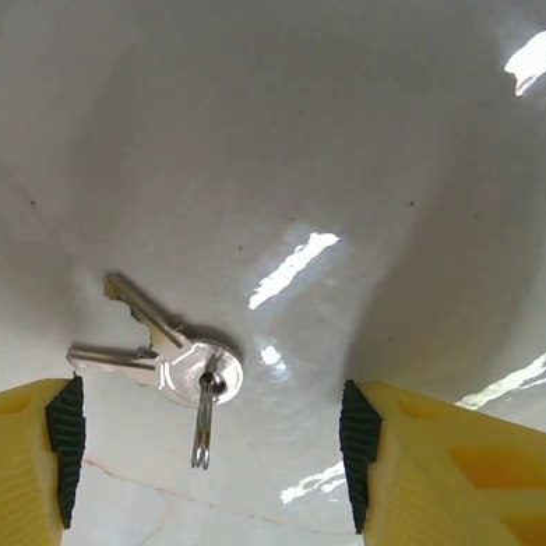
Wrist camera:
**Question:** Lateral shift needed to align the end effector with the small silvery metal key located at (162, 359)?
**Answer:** 0.009 m to the left

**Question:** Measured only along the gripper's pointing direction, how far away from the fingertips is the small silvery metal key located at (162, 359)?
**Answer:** approximately 0.007 m

